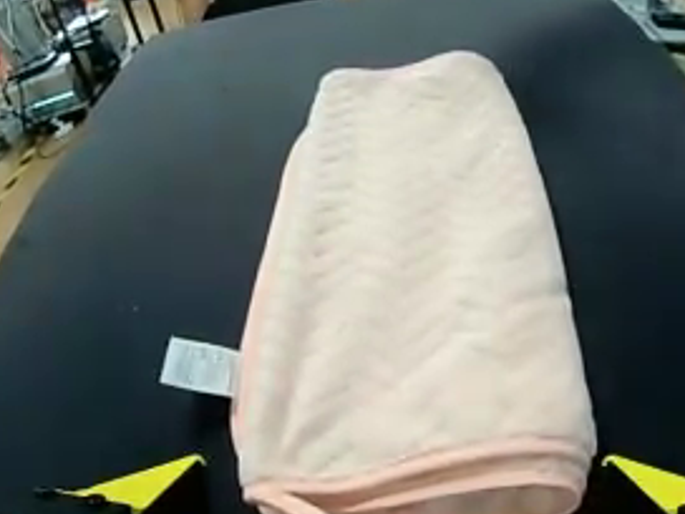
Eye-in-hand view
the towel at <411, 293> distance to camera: 26 centimetres
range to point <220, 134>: 48 centimetres
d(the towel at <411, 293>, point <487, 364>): 6 centimetres
